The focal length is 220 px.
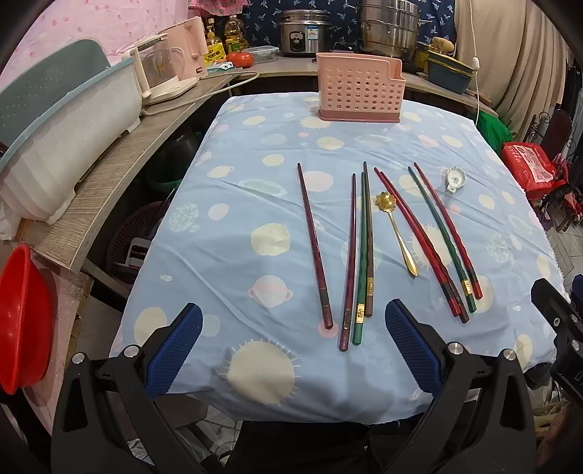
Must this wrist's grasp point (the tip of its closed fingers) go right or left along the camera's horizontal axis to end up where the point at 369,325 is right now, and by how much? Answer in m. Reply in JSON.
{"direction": "right", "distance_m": 0.073}

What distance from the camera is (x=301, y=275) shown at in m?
0.23

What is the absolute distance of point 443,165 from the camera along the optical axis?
322mm

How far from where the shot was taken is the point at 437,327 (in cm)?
17.8

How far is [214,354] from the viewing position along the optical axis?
18.4 centimetres

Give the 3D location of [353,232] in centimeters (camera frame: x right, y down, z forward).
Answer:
(7.2, -0.5, 25.2)

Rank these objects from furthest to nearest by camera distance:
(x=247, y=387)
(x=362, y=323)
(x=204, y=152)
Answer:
(x=204, y=152)
(x=362, y=323)
(x=247, y=387)

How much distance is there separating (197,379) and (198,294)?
0.09 m

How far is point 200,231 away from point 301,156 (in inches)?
7.72

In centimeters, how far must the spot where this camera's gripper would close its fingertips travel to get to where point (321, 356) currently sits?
9.0

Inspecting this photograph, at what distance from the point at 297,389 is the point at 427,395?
0.12 metres

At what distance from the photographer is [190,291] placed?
22.5 cm

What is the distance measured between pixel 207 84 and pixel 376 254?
660 millimetres

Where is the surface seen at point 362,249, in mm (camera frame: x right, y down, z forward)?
(77, 14, 237)

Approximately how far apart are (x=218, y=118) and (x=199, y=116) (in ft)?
0.75

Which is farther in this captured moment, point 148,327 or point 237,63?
point 237,63

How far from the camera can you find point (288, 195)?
0.971 feet

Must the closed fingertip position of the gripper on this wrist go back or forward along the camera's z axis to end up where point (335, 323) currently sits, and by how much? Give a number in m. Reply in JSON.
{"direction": "forward", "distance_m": 0.065}

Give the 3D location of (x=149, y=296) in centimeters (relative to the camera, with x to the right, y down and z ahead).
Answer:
(-17.1, 7.2, 22.3)

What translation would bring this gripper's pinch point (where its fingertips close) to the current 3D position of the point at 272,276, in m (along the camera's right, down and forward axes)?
(-0.020, 0.007, 0.099)

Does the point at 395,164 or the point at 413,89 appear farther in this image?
the point at 413,89

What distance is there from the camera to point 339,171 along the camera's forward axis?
0.32 meters

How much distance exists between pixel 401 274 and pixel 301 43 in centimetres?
102.5

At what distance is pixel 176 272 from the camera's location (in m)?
0.24

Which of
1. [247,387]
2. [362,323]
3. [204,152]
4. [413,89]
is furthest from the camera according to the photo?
[413,89]

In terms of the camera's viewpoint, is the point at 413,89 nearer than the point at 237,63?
Yes

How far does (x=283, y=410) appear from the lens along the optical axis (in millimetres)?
157
